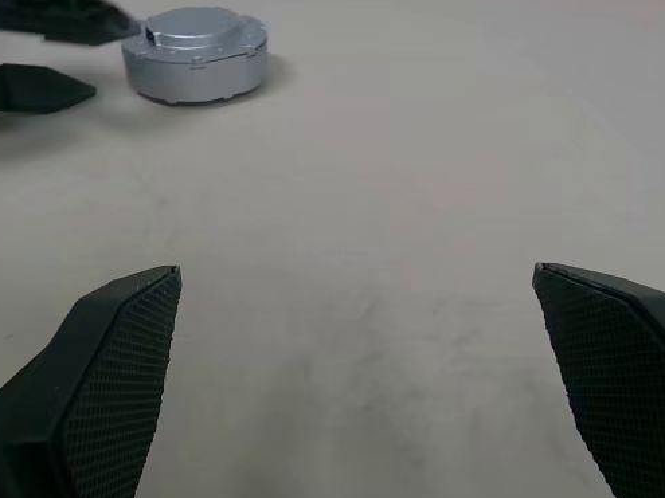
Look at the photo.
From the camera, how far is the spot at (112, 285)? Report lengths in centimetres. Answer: 8.5 centimetres
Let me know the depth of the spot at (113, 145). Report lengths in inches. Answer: 10.9 inches
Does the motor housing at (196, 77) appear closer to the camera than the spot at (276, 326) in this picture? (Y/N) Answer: N
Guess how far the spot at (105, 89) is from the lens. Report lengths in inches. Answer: 12.8 inches
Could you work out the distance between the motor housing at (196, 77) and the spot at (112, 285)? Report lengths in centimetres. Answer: 24.8 centimetres
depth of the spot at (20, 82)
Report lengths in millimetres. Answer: 279 millimetres
